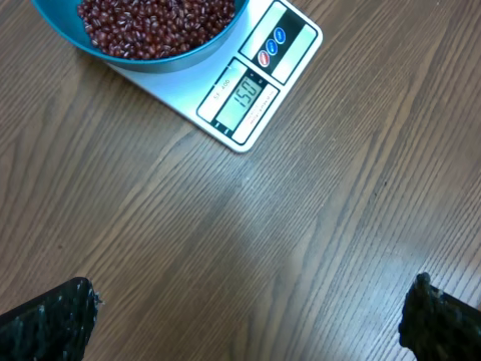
Question: how far ahead of the gripper tips is the display along its axis
Answer: 24.7 centimeters

Question: How far is the blue bowl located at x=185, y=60 from the fingertips, broken down into sideways, up-down and forward-back?
Answer: 5.2 centimeters left, 4.6 centimeters up, 19.4 centimeters forward

Question: How far laterally do the gripper fingers have to travel to be aligned with the display?
Answer: 1.0 centimeters left

